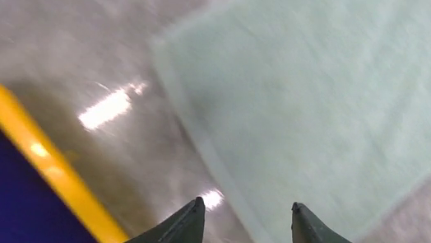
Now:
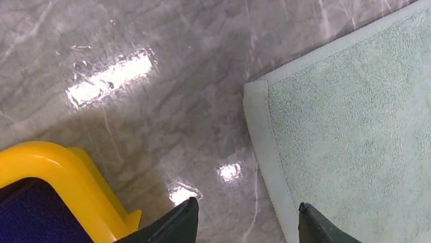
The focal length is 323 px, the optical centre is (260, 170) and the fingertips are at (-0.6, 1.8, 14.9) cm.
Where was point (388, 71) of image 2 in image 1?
[268, 21]
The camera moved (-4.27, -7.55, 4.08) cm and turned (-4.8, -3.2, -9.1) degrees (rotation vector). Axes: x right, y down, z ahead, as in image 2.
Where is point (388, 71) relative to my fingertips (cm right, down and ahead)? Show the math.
In image 1: (268, 21)
Lens distortion: small
Without the rotation = (268, 21) rotated by (4.8, 3.2, 9.1) degrees = (314, -9)
Parallax in y = -9 − 71 = -80 px
Pixels from centre = -9 − 170 = -179 px
Depth = (focal length × move down − pixels from centre × move ahead) / parallax = (323 × (-7.55) − (-179) × 4.08) / (-80) = (-2438.65 − (-730.32)) / (-80) = -1708.33 / (-80) = 21.4 cm
Right of the camera ≈ 8.6 cm
Down from the camera ≈ -6.7 cm
Offset = (right, down, depth) − fingertips = (8.6, -6.7, 21.4) − (-0.6, 1.8, 14.9) = (9.2, -8.5, 6.5) cm
Between the fingers? no
